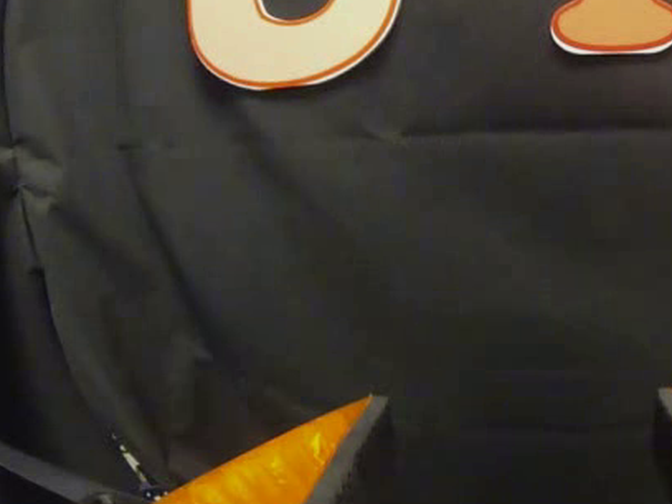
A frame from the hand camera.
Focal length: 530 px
Query: How far away from the viewer does the spot at pixel (514, 377) sit?
1) 21.9 inches
2) 38.1 inches
Result: 1
Query: Give me the depth of the spot at pixel (639, 430).
1) 20.5 inches
2) 39.5 inches
Result: 1
Query: Please report the distance between the lens and the black cloth wall @ (512, 238).
1) 42.7 inches
2) 19.6 inches
3) 202.5 inches
4) 93.0 inches
Result: 2
Query: Which is further into the scene, the spot at pixel (440, 93) or the spot at pixel (129, 248)?
1) the spot at pixel (129, 248)
2) the spot at pixel (440, 93)
Result: 1
